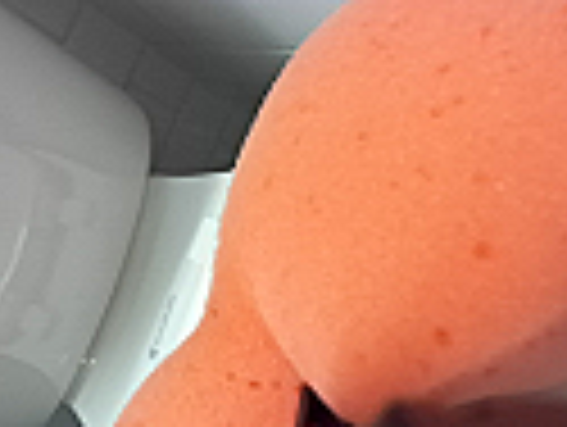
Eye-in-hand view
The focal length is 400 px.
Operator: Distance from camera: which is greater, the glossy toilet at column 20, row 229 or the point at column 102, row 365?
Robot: The point at column 102, row 365.
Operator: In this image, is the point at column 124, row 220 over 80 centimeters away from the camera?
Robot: No.
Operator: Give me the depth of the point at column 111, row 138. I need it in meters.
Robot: About 0.325 meters.
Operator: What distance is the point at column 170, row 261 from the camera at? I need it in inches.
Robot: About 12.5 inches.
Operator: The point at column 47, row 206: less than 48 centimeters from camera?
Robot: Yes.
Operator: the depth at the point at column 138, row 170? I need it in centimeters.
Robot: About 34.0 centimeters.
